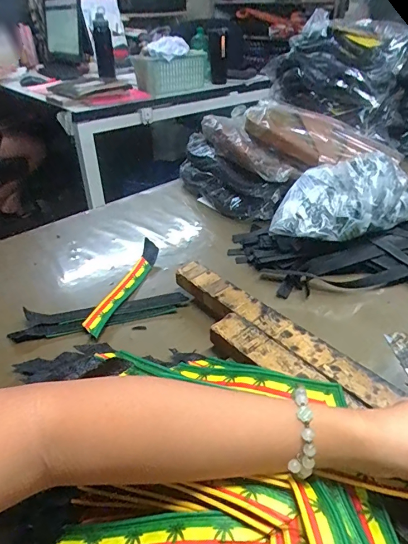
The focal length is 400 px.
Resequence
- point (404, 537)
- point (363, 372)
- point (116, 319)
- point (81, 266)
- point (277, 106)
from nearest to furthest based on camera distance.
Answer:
point (404, 537)
point (363, 372)
point (116, 319)
point (81, 266)
point (277, 106)

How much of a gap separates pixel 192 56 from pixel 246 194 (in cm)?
116.3

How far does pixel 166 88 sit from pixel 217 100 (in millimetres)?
312

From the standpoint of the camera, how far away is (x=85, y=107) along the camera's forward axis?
145.2 cm

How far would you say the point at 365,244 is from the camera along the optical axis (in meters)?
0.592

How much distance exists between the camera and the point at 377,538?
283mm

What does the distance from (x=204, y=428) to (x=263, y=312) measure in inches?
8.70

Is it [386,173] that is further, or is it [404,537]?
[386,173]

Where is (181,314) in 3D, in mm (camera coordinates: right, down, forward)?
(-29, 56, 526)

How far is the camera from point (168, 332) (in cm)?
50.3

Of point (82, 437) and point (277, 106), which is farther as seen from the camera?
point (277, 106)

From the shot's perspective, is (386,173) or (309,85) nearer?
(386,173)

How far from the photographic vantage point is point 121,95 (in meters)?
1.533

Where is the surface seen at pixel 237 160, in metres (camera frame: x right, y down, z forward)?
(0.060, -0.204, 0.724)

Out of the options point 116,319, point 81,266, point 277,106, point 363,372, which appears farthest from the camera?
point 277,106

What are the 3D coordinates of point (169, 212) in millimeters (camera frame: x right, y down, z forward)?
(-68, -116, 773)

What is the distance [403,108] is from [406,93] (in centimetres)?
3.4

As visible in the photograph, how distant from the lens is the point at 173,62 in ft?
5.042

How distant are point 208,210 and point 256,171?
166 millimetres

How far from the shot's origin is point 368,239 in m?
0.596

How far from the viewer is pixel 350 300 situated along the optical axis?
546mm

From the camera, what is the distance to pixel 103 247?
0.675 metres

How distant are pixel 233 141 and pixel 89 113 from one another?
93.2cm
